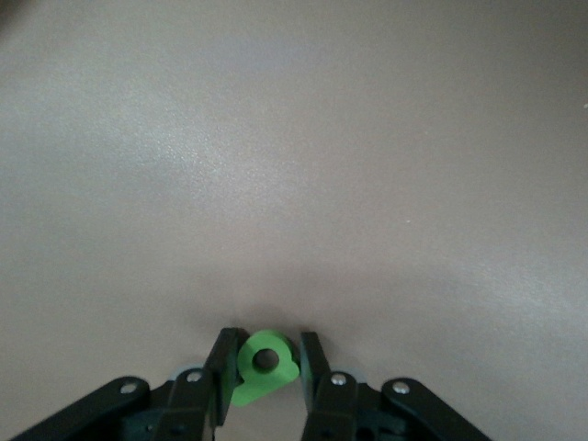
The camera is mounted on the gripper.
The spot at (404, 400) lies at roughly 10.4 centimeters from the camera.
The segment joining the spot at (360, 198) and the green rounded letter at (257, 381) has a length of 9.0 centimeters.
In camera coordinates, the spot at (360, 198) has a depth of 15.9 centimeters.
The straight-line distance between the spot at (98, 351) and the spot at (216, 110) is 12.2 centimeters.
